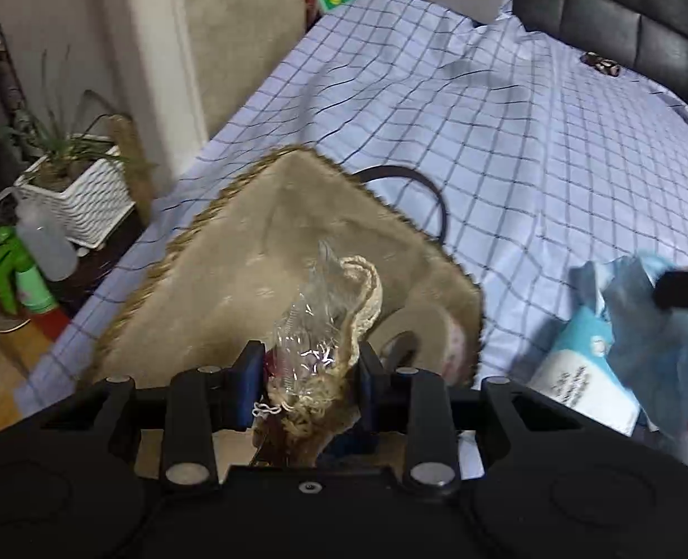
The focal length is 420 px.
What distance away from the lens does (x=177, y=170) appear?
49.2 centimetres

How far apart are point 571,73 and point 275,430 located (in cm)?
90.5

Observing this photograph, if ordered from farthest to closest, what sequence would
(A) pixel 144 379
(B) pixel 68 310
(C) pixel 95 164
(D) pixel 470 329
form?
(B) pixel 68 310 > (C) pixel 95 164 > (D) pixel 470 329 > (A) pixel 144 379

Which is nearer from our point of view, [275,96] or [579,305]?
[579,305]

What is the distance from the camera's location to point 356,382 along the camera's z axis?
0.403ft

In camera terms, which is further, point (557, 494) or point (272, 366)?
point (272, 366)

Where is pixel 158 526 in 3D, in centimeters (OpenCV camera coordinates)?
(-2.6, 3.6, 4.8)

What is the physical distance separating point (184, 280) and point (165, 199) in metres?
0.313

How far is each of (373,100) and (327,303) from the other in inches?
17.62

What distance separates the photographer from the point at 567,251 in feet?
1.338

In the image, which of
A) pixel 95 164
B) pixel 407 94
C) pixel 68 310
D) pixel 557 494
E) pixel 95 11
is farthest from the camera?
pixel 68 310

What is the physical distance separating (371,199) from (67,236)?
1.571 ft

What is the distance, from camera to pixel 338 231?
0.950 feet

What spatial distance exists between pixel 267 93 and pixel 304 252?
1.267 feet

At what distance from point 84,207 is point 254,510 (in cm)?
55.0

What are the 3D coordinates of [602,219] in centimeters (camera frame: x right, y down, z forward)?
(31.9, -6.8, 43.7)

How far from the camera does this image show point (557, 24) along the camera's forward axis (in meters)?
0.910

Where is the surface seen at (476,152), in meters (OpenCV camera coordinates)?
(0.156, -0.145, 0.451)

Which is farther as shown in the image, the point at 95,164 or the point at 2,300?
the point at 2,300

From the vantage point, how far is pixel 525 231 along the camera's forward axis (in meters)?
0.384

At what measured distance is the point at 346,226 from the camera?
0.286 metres

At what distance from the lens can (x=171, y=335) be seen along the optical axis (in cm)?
21.5

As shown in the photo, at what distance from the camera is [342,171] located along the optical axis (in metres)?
0.269
